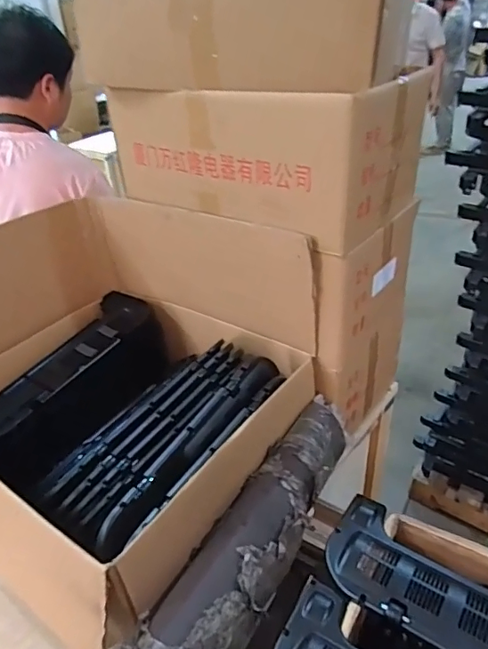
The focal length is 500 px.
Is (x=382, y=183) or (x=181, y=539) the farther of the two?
(x=382, y=183)

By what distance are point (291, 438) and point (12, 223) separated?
0.728 meters

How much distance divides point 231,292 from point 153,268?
229mm

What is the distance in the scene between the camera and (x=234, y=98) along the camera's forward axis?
2.707 feet

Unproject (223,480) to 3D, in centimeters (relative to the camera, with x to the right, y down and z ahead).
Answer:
(-3.5, 26.0, 83.2)

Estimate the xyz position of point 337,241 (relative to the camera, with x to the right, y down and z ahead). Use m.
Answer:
(0.157, -0.140, 0.844)

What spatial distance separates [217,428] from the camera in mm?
877

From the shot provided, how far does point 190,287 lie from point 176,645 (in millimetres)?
718

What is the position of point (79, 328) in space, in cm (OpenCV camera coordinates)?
(-38.5, 0.9, 117.2)

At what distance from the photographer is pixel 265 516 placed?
80.4cm

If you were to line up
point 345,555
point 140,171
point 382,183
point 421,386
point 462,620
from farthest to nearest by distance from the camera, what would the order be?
point 421,386
point 140,171
point 382,183
point 345,555
point 462,620

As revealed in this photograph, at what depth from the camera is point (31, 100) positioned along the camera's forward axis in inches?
45.98

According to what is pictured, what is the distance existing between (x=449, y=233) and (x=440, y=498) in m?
1.226

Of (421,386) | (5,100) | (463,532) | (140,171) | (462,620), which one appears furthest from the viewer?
(421,386)

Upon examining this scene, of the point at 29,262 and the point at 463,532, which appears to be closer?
the point at 29,262

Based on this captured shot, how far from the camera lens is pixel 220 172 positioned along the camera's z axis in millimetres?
912

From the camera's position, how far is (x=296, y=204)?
33.53 inches

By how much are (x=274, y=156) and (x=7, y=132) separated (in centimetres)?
71.9

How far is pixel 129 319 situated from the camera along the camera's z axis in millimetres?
1176

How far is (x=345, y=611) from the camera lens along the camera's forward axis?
688mm

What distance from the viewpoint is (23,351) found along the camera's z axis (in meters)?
1.119

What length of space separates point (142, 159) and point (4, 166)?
38.2cm

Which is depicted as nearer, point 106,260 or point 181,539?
point 181,539
